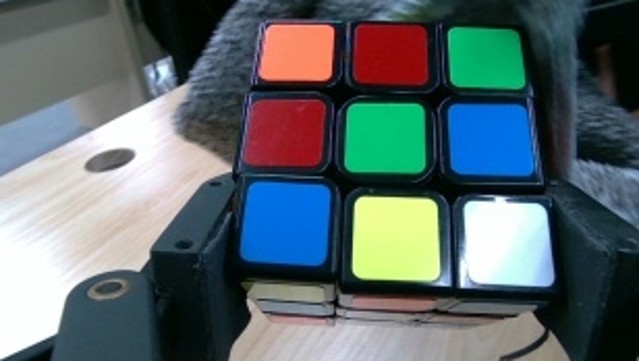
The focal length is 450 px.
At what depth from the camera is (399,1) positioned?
136mm

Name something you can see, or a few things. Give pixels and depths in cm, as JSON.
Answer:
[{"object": "scrambled colour cube", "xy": [393, 167], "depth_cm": 9.1}]

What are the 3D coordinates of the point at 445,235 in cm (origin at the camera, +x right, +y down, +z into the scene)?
(2.4, 1.0, 8.5)

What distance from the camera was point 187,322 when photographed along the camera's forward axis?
7.6 cm

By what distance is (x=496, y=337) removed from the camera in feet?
0.783

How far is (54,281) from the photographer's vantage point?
0.315 m

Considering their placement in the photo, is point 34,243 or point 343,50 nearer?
point 343,50

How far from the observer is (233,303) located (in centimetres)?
8.8

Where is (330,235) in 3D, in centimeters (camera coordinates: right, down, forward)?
(0.2, 1.1, 8.6)

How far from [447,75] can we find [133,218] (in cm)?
33.0

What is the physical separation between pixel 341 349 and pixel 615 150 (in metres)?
0.170

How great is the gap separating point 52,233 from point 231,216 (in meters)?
0.340

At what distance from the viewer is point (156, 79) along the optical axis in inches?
76.89

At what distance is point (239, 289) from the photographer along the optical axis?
9.1 cm

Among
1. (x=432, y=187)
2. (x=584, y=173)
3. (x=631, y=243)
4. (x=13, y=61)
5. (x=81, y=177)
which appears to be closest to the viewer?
(x=631, y=243)

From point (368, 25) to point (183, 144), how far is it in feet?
1.328

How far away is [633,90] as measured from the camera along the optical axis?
0.161 meters

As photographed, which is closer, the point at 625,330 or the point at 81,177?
the point at 625,330
